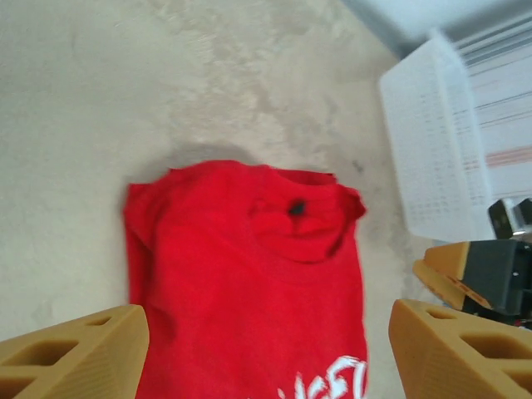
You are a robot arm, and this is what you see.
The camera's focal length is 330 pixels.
**Question:** does the gripper need to shift right to line up with the shirt seen at (x=249, y=266)
[1] No
[2] Yes
**Answer:** 1

**Question:** Camera-to-shirt seen at (x=249, y=266) range?
[1] 10 inches
[2] 6 inches
**Answer:** 1

